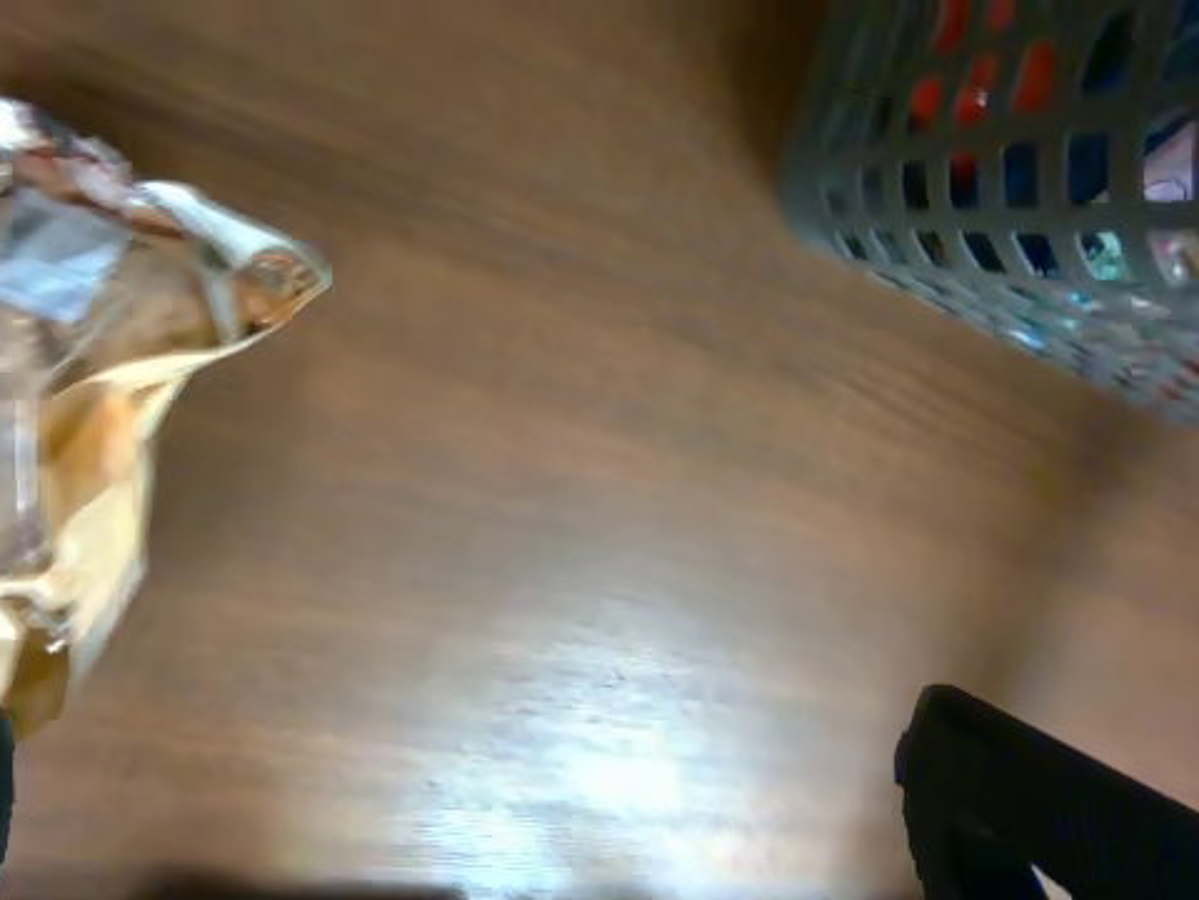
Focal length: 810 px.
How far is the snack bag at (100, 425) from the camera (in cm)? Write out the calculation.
Actual size ≈ 18.2 cm
Edges: (62, 709), (134, 174)
Apparent size = √((134 - 62)² + (709 - 174)²) = 540 px
Depth = focal length × actual size / apparent size = 810 × 18.2 / 540 = 27.3 cm
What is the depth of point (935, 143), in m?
0.290
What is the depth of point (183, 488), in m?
0.327
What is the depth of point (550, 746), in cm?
41.5
